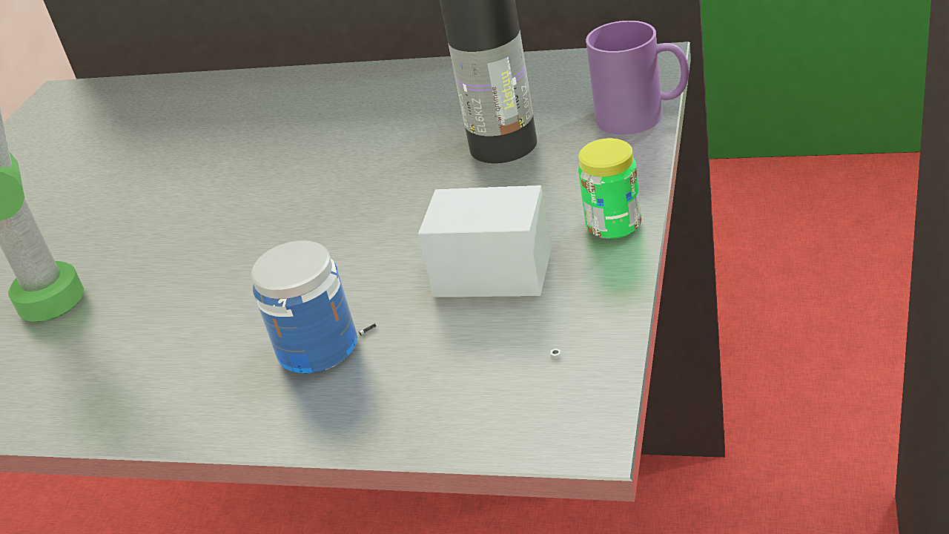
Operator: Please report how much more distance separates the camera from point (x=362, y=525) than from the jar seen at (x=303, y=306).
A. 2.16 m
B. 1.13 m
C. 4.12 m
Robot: B.
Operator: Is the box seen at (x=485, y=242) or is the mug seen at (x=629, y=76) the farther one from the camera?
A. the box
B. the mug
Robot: B.
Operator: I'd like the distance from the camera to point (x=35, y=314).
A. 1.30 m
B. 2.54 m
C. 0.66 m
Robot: A.
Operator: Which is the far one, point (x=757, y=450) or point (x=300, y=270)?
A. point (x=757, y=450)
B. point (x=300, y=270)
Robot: A.
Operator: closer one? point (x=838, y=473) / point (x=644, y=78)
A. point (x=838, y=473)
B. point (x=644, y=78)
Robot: B.
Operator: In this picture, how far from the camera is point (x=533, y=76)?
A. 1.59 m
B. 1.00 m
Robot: A.
